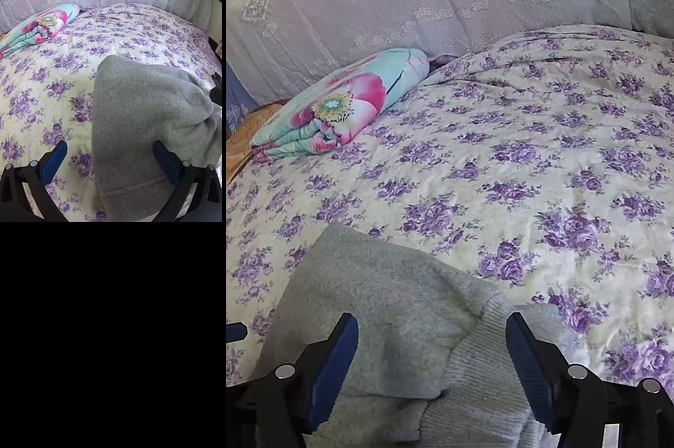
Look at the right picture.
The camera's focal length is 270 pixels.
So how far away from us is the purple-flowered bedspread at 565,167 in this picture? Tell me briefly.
I'd say 0.334 meters.
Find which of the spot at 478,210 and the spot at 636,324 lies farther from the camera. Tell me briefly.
It's the spot at 478,210.
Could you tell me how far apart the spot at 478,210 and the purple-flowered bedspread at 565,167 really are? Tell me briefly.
approx 0.137 meters
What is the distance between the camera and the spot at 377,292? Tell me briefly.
Looks like 0.157 meters.
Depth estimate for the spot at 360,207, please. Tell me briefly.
Around 0.369 meters.
